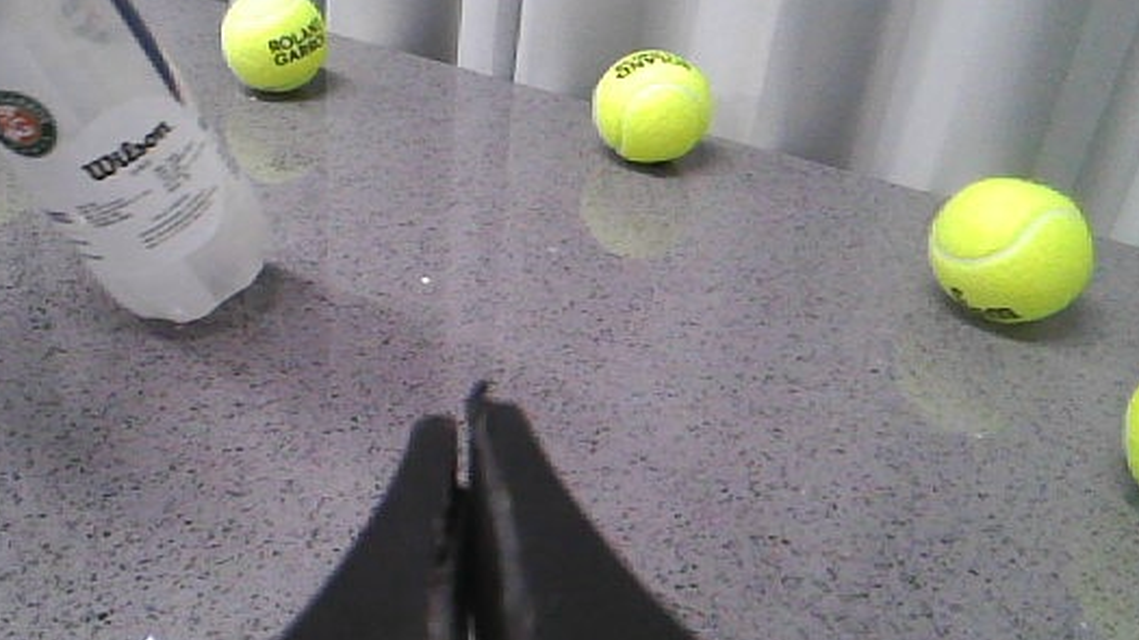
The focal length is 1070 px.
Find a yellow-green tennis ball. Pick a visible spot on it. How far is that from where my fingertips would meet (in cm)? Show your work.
Where the fingertips would meet: pixel (478, 491), depth ≈ 11.7 cm
Yellow-green tennis ball: pixel (1009, 239), depth ≈ 48.1 cm
Forward = object depth - fingertip depth = 48.1 - 11.7 = 36.4 cm
Right of the fingertips ≈ 24.7 cm
Down from the fingertips ≈ -1.3 cm
Total distance = √(forward² + right² + down²) = √(36.4² + 24.7² + (-1.3)²) = 44.0 cm
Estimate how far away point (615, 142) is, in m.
0.63
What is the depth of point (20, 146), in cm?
38.2
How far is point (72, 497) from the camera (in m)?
0.37
